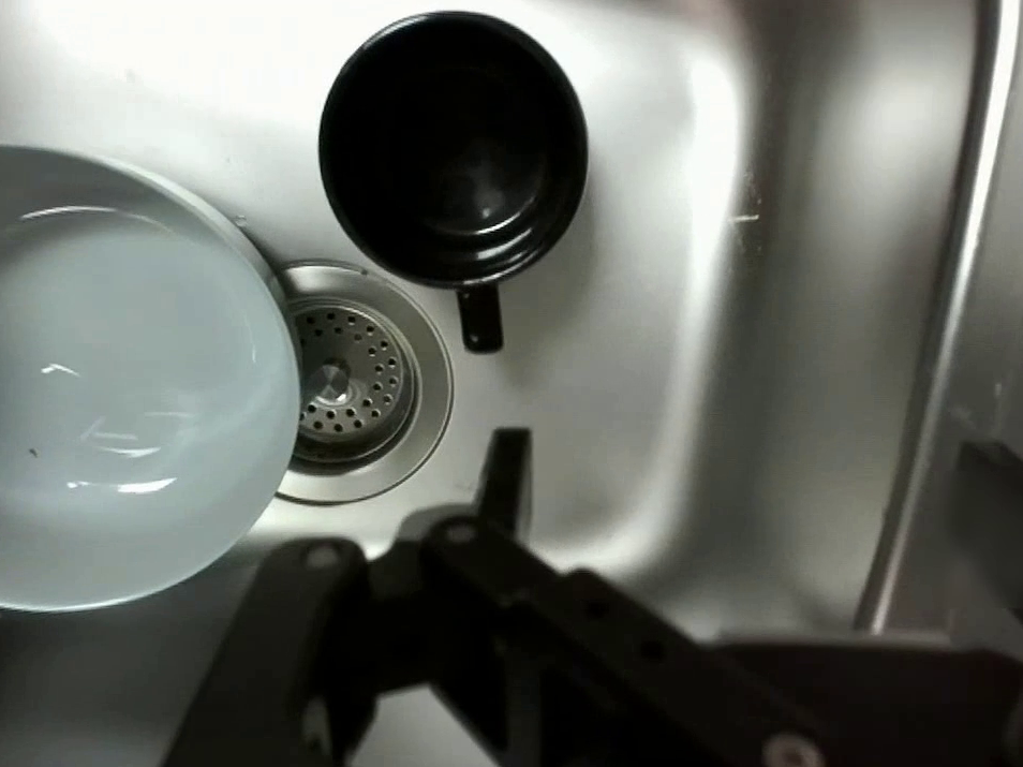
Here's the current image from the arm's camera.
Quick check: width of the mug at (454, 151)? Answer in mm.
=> 87 mm
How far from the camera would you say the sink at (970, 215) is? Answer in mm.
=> 255 mm
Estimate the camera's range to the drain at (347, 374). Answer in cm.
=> 37.4 cm
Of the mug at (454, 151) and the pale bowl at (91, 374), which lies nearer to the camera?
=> The mug
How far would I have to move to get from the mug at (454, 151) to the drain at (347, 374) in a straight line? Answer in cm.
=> 13.6 cm
